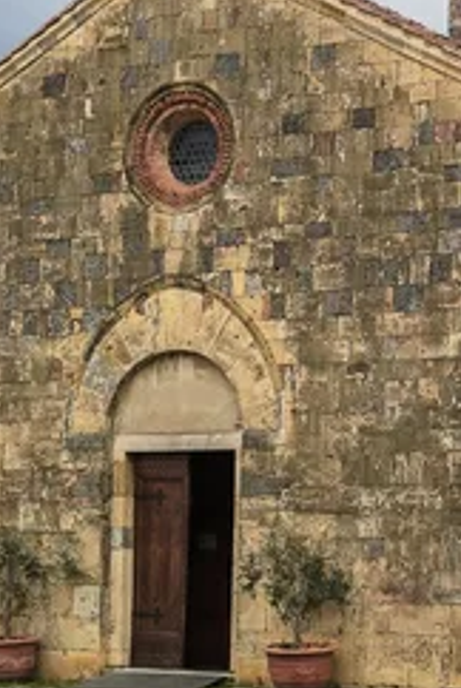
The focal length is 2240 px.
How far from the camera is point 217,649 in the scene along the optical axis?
26294mm

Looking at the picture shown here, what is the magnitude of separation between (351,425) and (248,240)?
2.54m

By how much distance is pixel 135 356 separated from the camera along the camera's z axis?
2602 cm

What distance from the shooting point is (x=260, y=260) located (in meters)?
25.1

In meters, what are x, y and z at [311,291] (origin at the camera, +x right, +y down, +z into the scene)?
(0.89, -0.58, 24.58)

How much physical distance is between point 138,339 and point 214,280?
124cm

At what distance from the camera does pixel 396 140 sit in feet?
79.2

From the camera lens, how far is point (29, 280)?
26927 mm

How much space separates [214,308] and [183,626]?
11.9 ft

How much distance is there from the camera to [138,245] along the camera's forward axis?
26107 mm

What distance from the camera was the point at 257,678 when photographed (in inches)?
964

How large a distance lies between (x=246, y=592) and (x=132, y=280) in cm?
395

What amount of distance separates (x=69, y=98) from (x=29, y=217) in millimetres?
1513

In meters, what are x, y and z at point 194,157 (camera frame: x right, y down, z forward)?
(-0.41, -2.16, 26.01)

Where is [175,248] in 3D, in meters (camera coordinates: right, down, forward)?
(-0.64, -1.10, 25.79)

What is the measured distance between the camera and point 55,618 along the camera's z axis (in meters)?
26.2

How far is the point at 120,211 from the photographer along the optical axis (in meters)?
26.3

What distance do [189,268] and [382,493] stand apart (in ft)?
12.1
